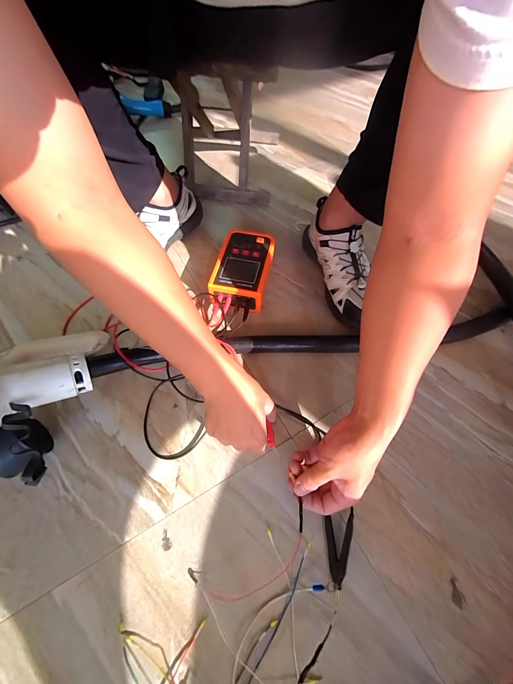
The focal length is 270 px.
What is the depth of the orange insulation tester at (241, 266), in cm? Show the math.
Endpoints: (269, 234), (250, 310)
Physical size ~ 15.5 cm
Size in the image = sqrt((269 - 250)**2 + (310 - 234)**2) = 78 px
Distance = focal length * physical size / size in the image = 270 * 15.5 / 78 = 53.7 cm
